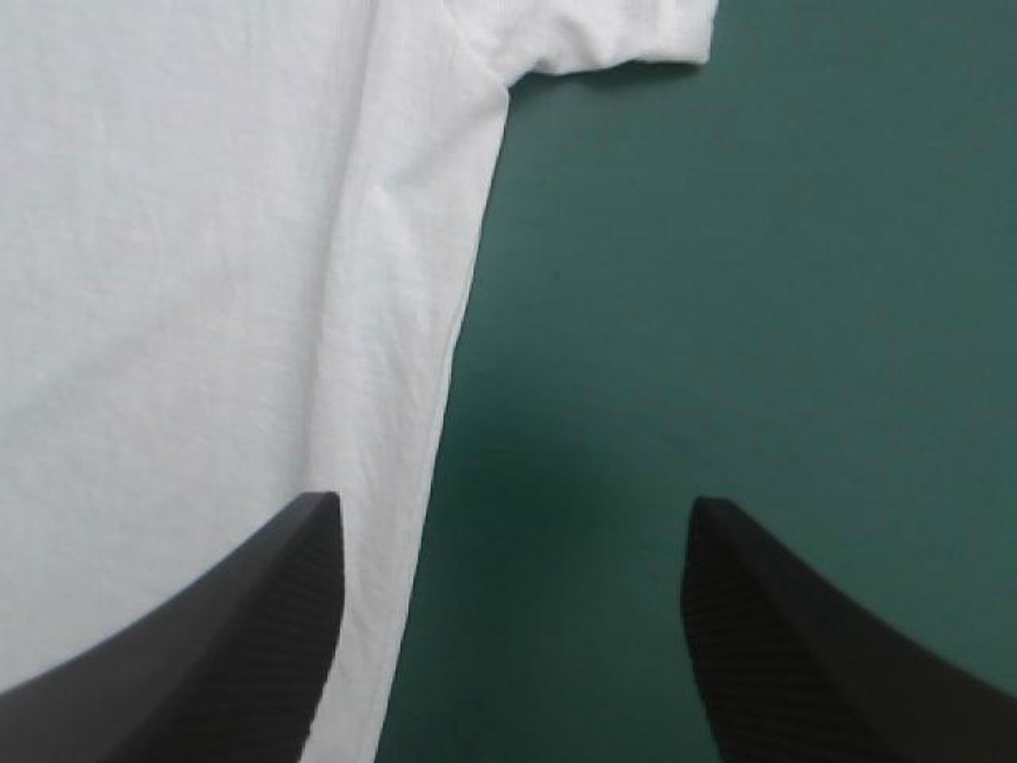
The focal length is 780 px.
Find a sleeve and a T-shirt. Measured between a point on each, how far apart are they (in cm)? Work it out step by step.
Sleeve: at (520, 35), depth ~ 23.7 cm
T-shirt: at (245, 183), depth ~ 23.1 cm
Difference across the image ~ 9.2 cm
Depth difference = 23.7 - 23.1 = 0.6 cm
Total distance = sqrt(difference across the image**2 + depth difference**2) = sqrt(9.2**2 + 0.6**2) = 9.2 cm
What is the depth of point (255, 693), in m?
0.085
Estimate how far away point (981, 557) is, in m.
0.230
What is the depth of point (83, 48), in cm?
23.3
